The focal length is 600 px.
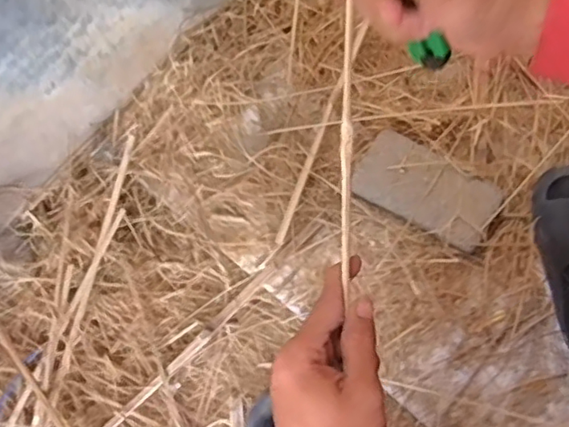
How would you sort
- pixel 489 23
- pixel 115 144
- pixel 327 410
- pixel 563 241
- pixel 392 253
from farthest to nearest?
pixel 115 144, pixel 392 253, pixel 563 241, pixel 327 410, pixel 489 23

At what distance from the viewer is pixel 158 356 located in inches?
36.40

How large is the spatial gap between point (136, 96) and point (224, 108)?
13.2 cm

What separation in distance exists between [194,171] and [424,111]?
372mm

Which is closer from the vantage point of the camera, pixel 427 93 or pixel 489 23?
pixel 489 23

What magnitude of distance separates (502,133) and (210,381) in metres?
0.566

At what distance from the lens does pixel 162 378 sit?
908 millimetres

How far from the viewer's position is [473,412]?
2.659 ft

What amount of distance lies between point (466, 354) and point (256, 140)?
0.461 metres

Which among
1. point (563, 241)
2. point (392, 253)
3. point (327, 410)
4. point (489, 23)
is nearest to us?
point (489, 23)

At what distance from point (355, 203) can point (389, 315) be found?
17.6cm

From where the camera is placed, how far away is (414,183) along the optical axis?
0.847 meters

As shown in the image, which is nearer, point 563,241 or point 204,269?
point 563,241

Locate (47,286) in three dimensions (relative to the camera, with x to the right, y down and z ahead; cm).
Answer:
(-33.7, 10.6, 94.6)

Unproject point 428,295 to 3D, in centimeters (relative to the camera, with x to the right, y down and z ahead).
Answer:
(21.0, 11.9, 83.8)

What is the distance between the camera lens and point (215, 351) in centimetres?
91.2

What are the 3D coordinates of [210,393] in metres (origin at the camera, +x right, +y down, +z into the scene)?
(-0.102, 0.264, 0.908)

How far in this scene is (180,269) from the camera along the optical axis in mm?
948

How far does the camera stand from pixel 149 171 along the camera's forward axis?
3.220 ft

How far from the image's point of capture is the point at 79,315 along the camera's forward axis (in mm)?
942

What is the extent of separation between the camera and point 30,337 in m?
0.962

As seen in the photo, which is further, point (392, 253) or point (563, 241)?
point (392, 253)

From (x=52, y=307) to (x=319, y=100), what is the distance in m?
0.500
